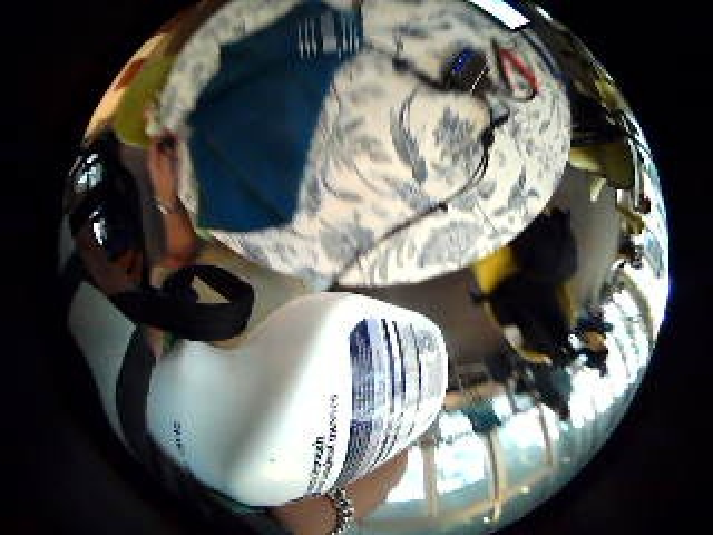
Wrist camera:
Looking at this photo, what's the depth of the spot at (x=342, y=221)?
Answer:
about 24.3 centimetres
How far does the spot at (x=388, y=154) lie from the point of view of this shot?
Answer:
about 19.5 centimetres
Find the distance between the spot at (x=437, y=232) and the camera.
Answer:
about 24.7 centimetres
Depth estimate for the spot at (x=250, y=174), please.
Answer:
about 18.2 centimetres
